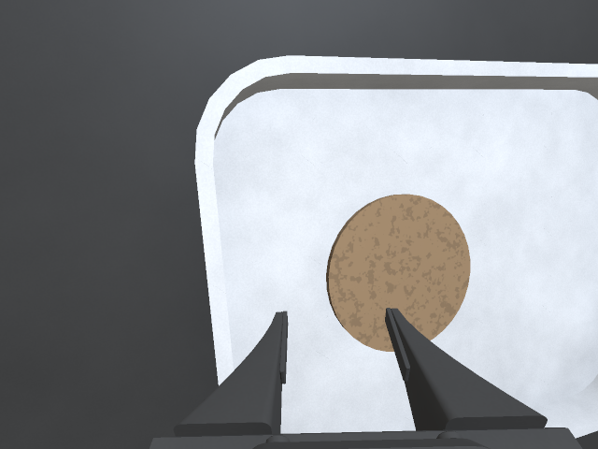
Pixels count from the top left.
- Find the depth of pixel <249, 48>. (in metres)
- About 0.16 m from the camera.
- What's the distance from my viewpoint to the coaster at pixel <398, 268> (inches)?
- About 7 in from the camera.
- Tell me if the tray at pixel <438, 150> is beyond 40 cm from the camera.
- nope
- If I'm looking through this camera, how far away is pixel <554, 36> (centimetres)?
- It's 21 cm away.
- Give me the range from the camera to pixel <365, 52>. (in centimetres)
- 18 cm or so.
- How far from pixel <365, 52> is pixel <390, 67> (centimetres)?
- Somewhere around 3 cm.
